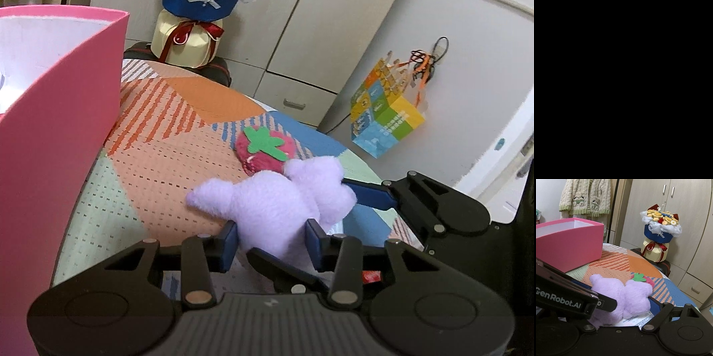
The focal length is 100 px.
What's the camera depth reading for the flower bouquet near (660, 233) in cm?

Somewhere near 55.4 cm.

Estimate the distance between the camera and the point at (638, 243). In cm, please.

The depth is 94.5 cm.

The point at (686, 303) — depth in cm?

The point at (686, 303) sits about 24.8 cm away.

